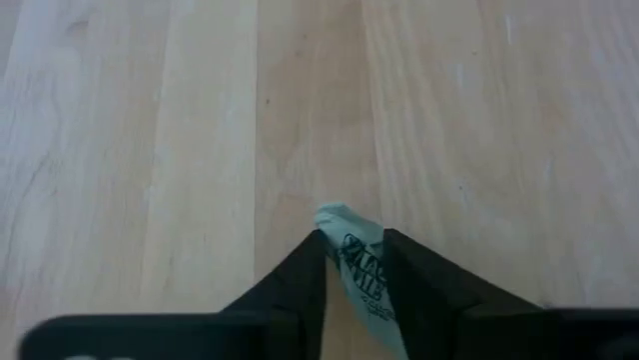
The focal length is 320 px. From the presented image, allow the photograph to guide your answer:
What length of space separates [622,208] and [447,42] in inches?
3.18

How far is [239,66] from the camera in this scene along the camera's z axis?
14.0 cm

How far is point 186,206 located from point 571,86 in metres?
0.148

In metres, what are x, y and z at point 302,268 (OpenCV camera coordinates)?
(-0.005, 0.020, 0.076)

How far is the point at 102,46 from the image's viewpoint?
6.23 inches

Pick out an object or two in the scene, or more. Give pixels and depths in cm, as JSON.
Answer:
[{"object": "Stevia sachet", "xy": [356, 262], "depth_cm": 9.8}]

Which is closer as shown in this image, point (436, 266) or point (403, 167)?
point (436, 266)

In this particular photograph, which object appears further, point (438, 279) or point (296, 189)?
point (296, 189)

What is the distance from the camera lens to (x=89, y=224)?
0.134 m

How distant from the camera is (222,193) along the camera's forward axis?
0.414ft

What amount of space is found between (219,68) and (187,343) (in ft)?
0.426

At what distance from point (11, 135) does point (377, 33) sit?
0.585 feet

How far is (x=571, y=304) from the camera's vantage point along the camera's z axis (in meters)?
0.096

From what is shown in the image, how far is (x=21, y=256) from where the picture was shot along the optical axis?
0.136 meters

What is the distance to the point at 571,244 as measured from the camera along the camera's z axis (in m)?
0.100

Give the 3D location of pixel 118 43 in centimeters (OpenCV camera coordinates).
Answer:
(-10.0, -6.8, 15.7)

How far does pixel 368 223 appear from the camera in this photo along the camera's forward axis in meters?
0.109

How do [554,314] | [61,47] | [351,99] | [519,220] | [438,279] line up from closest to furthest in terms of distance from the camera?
[554,314] < [438,279] < [519,220] < [351,99] < [61,47]
